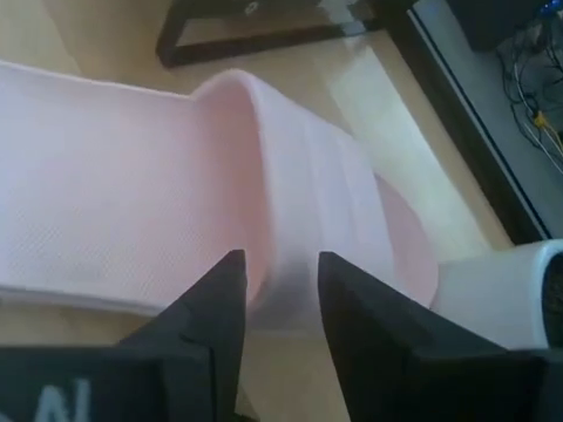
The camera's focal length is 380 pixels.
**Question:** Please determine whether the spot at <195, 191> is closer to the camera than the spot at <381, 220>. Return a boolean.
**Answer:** true

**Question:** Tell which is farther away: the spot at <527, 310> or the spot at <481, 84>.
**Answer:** spot at <481, 84>

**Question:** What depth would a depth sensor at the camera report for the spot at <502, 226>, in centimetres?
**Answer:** 30.8

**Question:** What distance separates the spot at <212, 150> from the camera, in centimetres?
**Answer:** 15.6

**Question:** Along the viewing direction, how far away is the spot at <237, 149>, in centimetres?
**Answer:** 14.9

